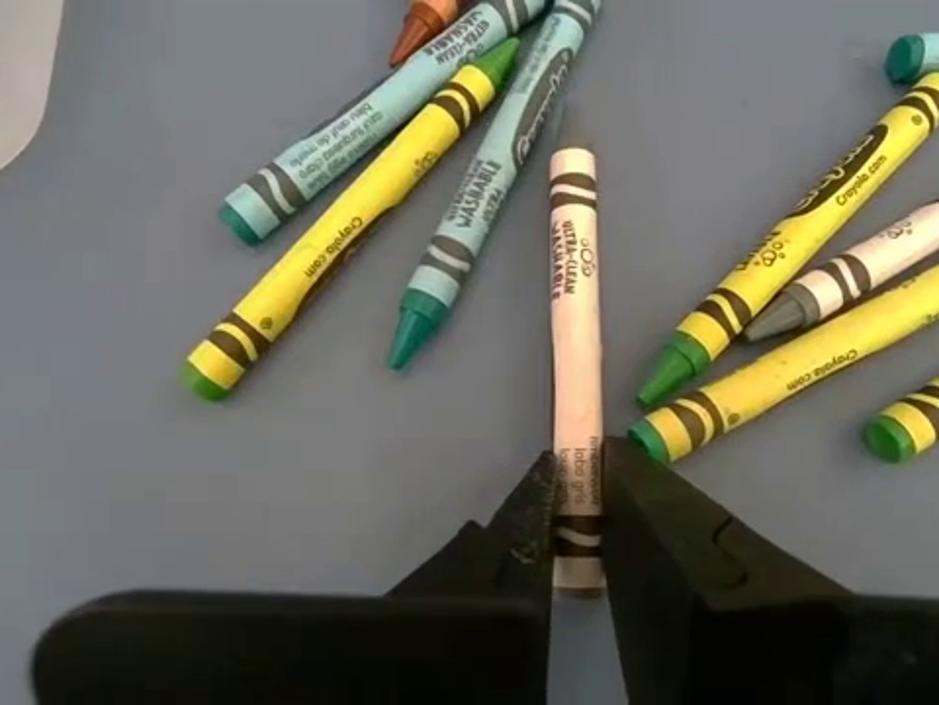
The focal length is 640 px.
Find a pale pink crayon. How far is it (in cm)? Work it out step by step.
Location: (572, 335)
Endpoints: (572, 147), (579, 596)
Span in the image = sqrt((579 - 572)^2 + (596 - 147)^2) = 449 px
Actual span: about 7.2 cm
Distance = focal length * actual span / span in the image = 640 * 7.2 / 449 = 10.3 cm
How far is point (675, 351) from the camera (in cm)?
9.8
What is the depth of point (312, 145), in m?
0.11
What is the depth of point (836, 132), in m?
0.11
